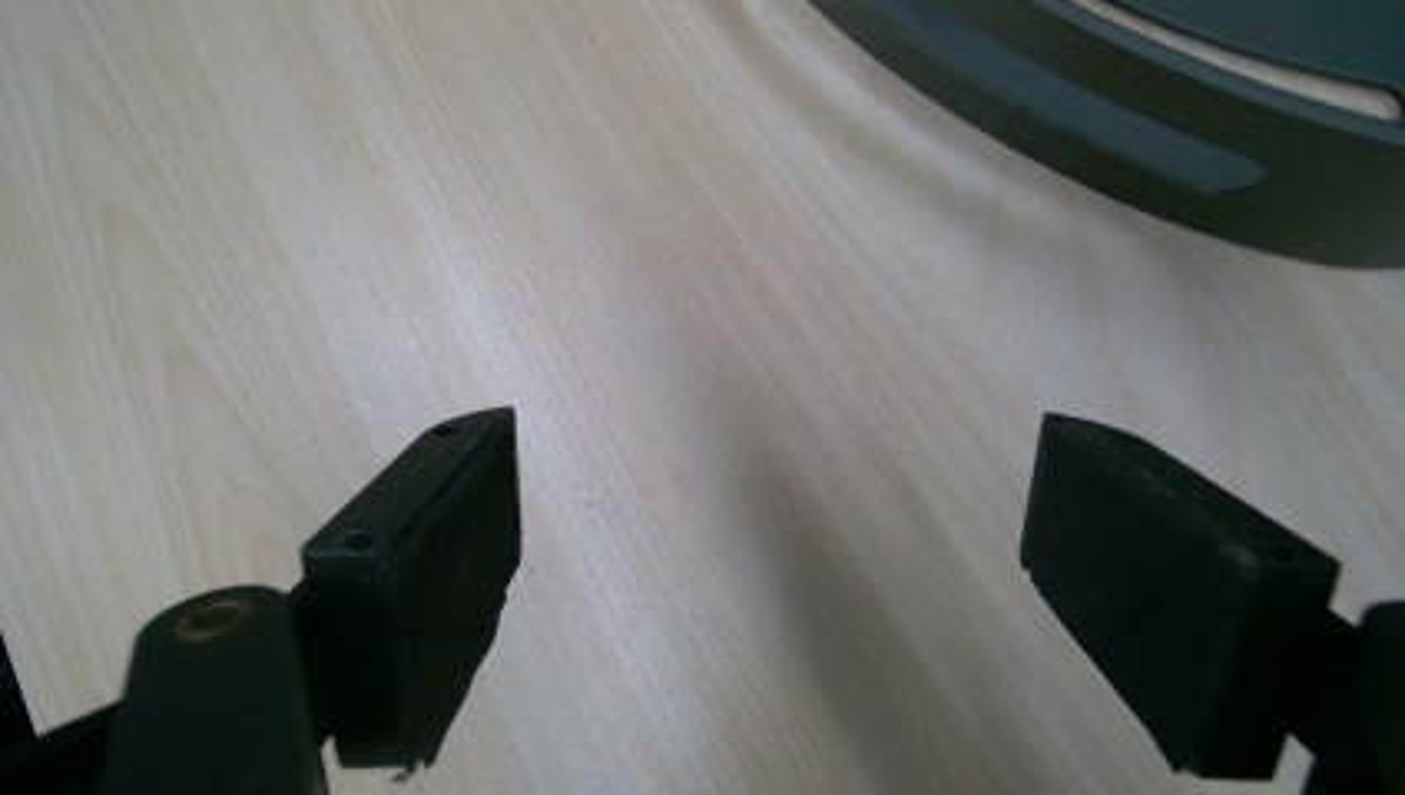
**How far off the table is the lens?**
The camera is at 14.6 centimeters.

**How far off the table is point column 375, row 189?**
Its height is 0.0 centimeters.

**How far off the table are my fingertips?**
I'd estimate 3.4 centimeters.

